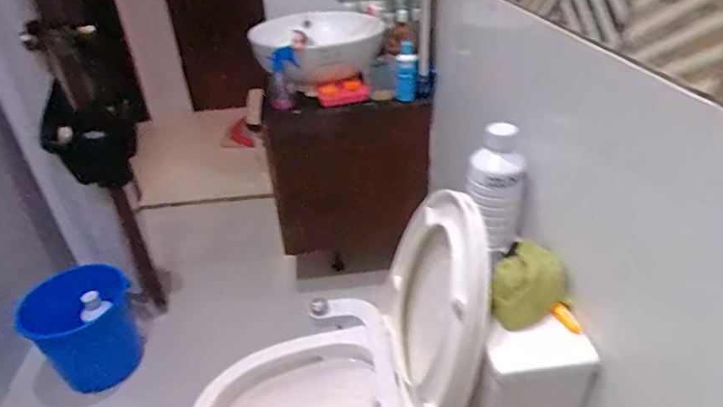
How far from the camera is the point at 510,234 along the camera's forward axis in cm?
85.6

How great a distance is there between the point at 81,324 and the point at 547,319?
4.812 feet

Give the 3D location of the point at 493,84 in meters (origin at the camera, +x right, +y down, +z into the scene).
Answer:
(0.352, -0.320, 1.258)

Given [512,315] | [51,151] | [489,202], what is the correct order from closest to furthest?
1. [512,315]
2. [489,202]
3. [51,151]

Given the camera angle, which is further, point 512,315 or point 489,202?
point 489,202

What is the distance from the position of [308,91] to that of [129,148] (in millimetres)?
595

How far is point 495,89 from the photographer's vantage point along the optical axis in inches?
49.76

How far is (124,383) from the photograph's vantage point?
5.276 ft

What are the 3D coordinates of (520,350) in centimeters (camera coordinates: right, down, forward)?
(23.4, 21.5, 69.6)

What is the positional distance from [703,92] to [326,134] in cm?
111.7

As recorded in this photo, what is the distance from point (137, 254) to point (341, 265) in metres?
0.770

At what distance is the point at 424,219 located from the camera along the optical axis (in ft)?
2.882

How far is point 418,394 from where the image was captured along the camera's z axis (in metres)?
0.837

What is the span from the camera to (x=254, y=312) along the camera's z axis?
1.940 metres

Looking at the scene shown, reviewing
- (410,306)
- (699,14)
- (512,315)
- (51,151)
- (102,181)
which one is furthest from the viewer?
(102,181)

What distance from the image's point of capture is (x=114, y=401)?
1609 millimetres

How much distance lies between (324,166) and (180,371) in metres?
1.015

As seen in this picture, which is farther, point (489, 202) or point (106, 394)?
point (106, 394)

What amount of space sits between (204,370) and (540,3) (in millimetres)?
1736

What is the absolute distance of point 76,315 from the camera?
155.5cm

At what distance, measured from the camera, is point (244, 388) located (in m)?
1.053

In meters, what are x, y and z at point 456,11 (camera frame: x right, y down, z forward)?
(0.237, -0.477, 1.167)

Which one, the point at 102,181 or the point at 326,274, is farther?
the point at 326,274
